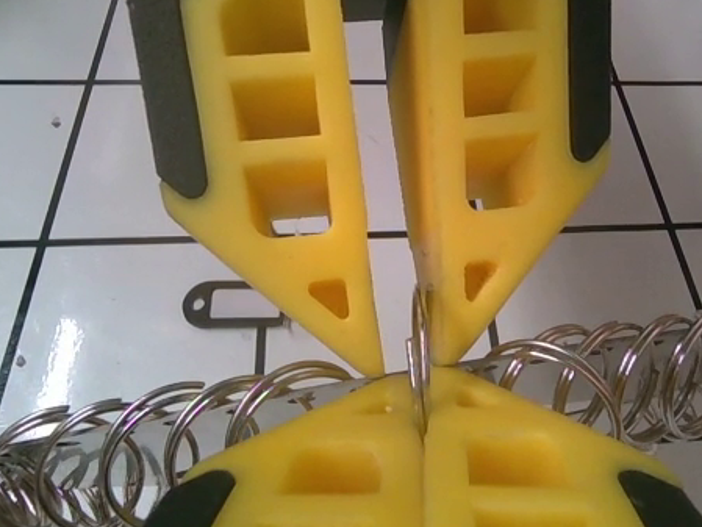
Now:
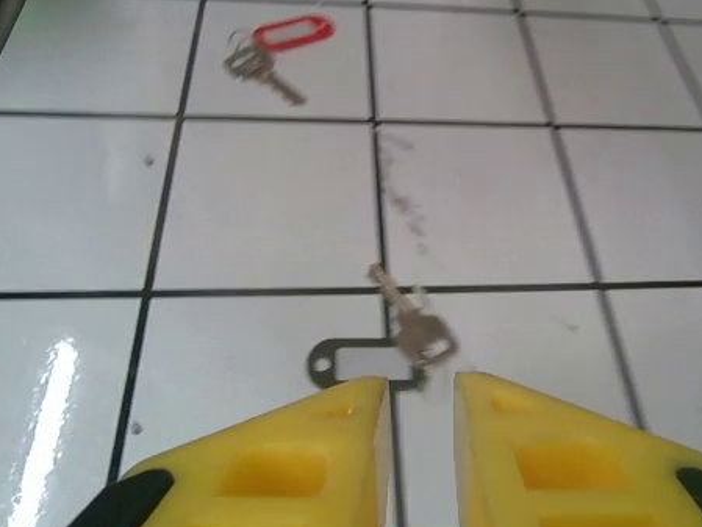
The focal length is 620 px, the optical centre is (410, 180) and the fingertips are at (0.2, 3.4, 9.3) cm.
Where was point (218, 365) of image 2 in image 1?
[101, 306]
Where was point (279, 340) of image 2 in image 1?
[160, 283]
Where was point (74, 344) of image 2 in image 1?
out of view
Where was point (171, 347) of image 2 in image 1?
[60, 291]
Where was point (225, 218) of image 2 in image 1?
[123, 173]
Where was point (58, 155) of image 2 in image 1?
out of view
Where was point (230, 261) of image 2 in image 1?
[123, 213]
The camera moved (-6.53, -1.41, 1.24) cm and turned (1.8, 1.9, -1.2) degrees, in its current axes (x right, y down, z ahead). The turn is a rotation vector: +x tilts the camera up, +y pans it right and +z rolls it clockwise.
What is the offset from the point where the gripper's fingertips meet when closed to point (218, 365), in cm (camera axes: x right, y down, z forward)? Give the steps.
Match in image 1: (101, 306)
Lens distortion: small
Corrected for the turn = (101, 306) rotated by (-1.8, -1.9, 1.2) degrees = (70, 322)
Disparity in x = 70 − 218 = -148 px
Pixels from centre = 70 − 410 = -340 px
Depth = (focal length × move right − pixels from centre × move ahead) / disparity = (620 × (-6.53) − (-340) × 1.24) / (-148) = (-4048.6 − (-421.6)) / (-148) = -3627 / (-148) = 24.5 cm
Right of the camera = (x − centre x) × depth / focal length = (218 − 410) × 24.5 / 620 = -7.6 cm
Down from the camera = (y − centre y) × depth / focal length = (365 − 180) × 24.5 / 620 = 7.3 cm
Offset = (right, down, depth) − fingertips = (-7.6, 7.3, 24.5) − (0.2, 3.4, 9.3) = (-7.8, 3.9, 15.2) cm
Between the fingers? no
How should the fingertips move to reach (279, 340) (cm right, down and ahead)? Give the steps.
Match in image 1: (160, 283)
Lens distortion: small
Corrected for the turn = (160, 283) rotated by (-1.8, -1.9, 1.2) degrees = (132, 299)
Disparity in x = 132 − 279 = -147 px
Pixels from centre = 132 − 410 = -278 px
Depth = (focal length × move right − pixels from centre × move ahead) / disparity = (620 × (-6.53) − (-278) × 1.24) / (-147) = (-4048.6 − (-344.72)) / (-147) = -3703.88 / (-147) = 25.2 cm
Right of the camera = (x − centre x) × depth / focal length = (279 − 410) × 25.2 / 620 = -5.3 cm
Down from the camera = (y − centre y) × depth / focal length = (340 − 180) × 25.2 / 620 = 6.5 cm
Offset = (right, down, depth) − fingertips = (-5.3, 6.5, 25.2) − (0.2, 3.4, 9.3) = (-5.5, 3.1, 15.9) cm
Between the fingers? no
